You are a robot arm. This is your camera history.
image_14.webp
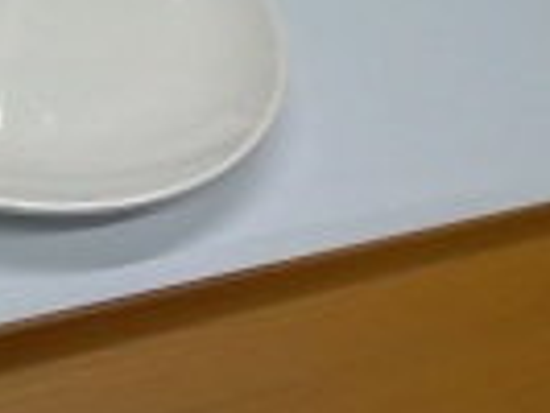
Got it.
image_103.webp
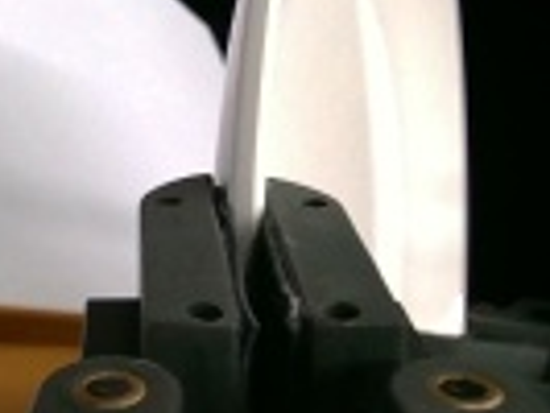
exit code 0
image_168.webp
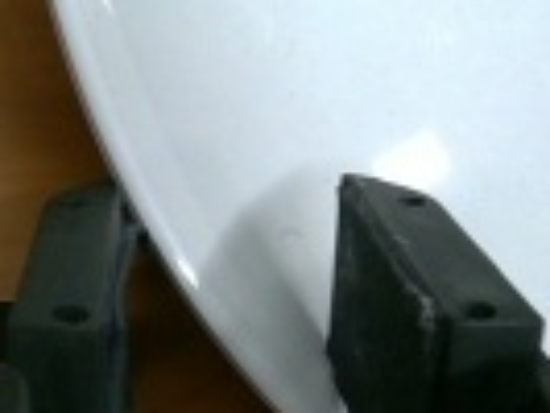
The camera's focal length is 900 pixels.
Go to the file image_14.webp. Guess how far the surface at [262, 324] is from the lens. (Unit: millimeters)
Approx. 251 mm

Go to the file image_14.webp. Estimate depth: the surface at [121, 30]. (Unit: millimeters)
Approx. 311 mm

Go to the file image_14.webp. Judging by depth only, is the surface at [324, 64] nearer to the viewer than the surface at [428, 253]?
No

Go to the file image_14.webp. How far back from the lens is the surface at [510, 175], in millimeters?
Approx. 358 mm

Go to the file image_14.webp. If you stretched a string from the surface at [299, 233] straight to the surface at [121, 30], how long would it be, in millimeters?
Approx. 95 mm

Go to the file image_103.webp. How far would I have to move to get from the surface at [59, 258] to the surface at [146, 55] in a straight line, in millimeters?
Approx. 191 mm

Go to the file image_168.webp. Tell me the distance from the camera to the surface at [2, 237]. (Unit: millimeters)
Approx. 115 mm

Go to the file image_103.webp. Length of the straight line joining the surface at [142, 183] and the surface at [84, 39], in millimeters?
Approx. 75 mm

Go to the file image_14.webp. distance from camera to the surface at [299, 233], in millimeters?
Approx. 287 mm

